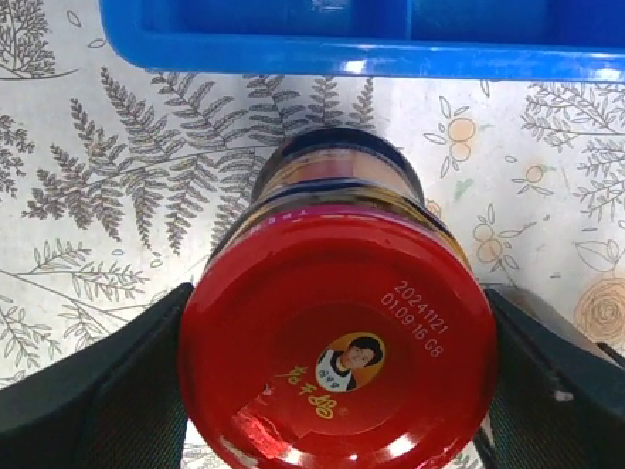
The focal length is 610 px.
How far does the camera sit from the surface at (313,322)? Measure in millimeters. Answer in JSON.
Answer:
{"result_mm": 122}
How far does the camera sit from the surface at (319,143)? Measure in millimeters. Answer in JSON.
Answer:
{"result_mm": 223}
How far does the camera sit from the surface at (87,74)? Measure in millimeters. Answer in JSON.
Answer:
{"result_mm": 250}
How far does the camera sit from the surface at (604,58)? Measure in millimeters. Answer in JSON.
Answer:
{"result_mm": 180}
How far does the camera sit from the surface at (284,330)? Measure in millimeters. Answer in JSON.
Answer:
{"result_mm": 122}
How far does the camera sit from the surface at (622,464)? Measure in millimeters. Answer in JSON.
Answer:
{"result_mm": 66}
